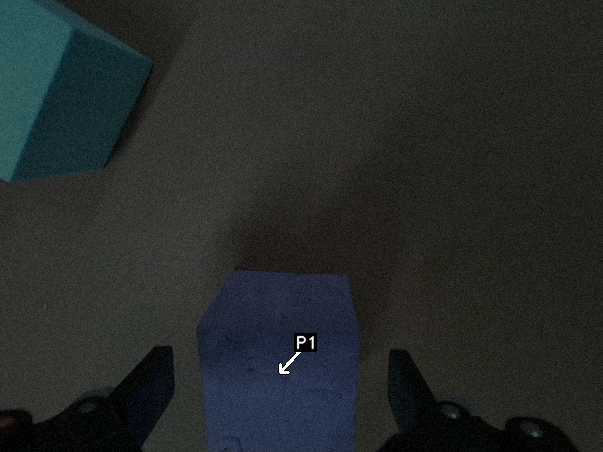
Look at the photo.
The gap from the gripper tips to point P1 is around 0.023m.
